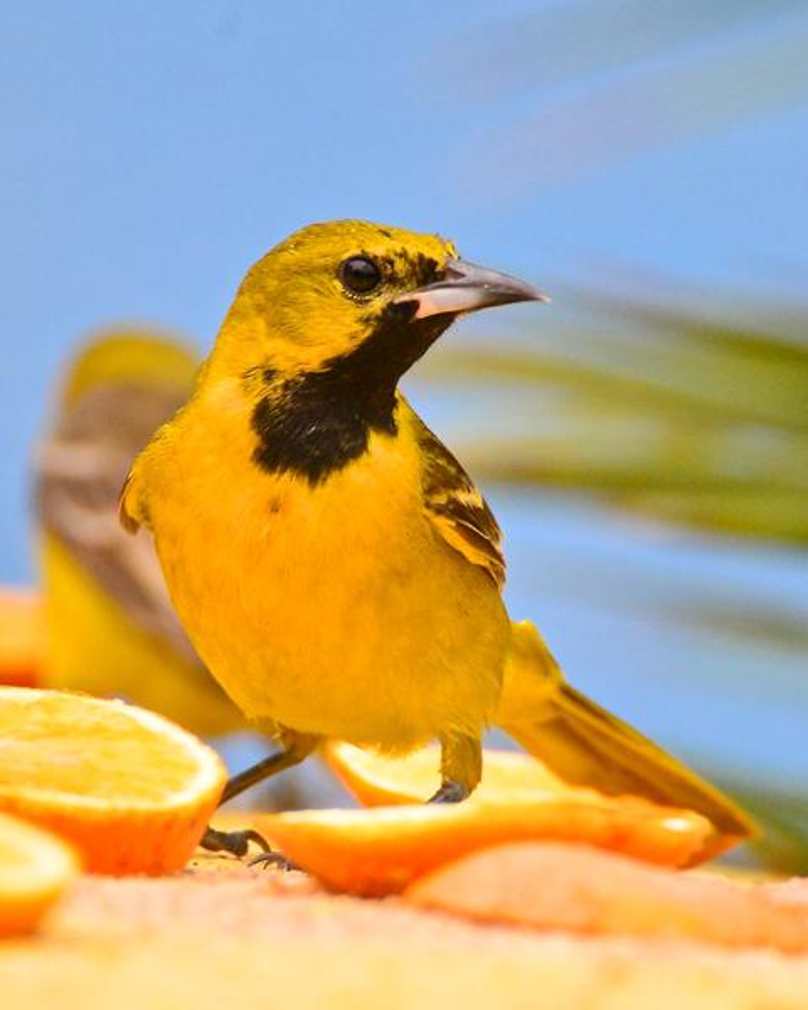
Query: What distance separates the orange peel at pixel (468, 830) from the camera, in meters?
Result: 0.403 meters
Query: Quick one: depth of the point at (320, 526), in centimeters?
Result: 49.3 centimeters
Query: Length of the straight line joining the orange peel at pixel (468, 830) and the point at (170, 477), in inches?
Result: 5.1 inches
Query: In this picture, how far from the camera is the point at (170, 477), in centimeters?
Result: 50.7 centimeters
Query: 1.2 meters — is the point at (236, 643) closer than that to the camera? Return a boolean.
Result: True
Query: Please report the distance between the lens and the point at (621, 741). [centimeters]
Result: 59.2 centimeters
